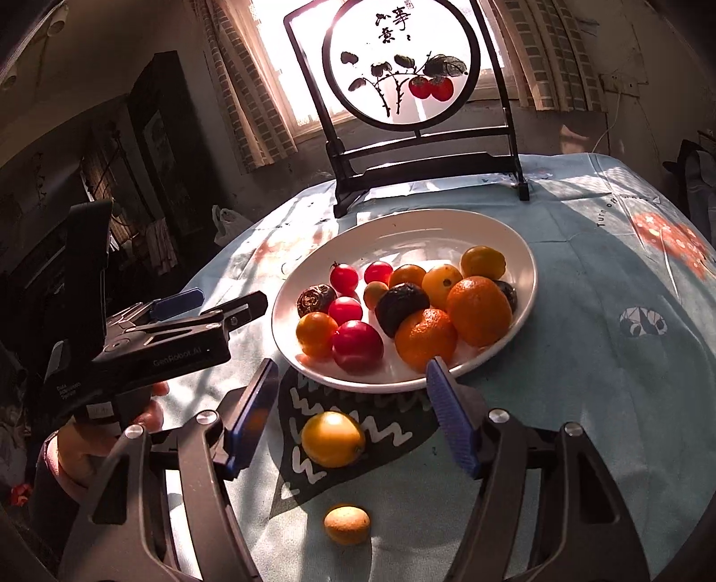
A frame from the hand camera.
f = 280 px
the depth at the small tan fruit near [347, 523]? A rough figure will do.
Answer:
The estimated depth of the small tan fruit near [347, 523] from the camera is 0.11 m.
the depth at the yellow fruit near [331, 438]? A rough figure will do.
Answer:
The estimated depth of the yellow fruit near [331, 438] from the camera is 0.14 m.
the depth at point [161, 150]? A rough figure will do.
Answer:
The estimated depth of point [161, 150] from the camera is 1.26 m.
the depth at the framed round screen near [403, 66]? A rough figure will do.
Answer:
The estimated depth of the framed round screen near [403, 66] from the camera is 0.35 m.
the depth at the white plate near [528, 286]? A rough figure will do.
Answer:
The estimated depth of the white plate near [528, 286] from the camera is 0.19 m.
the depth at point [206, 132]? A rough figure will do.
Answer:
The estimated depth of point [206, 132] from the camera is 1.29 m.
